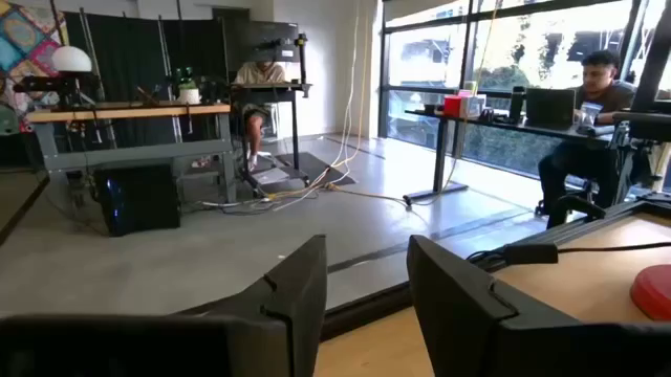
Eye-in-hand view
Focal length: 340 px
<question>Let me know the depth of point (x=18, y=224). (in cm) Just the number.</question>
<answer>241.6</answer>
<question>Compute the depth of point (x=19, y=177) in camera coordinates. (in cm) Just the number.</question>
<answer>305.3</answer>
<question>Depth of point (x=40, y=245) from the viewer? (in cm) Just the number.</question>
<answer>214.0</answer>
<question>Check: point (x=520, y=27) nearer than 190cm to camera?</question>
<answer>no</answer>
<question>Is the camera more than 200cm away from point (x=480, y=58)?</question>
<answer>yes</answer>
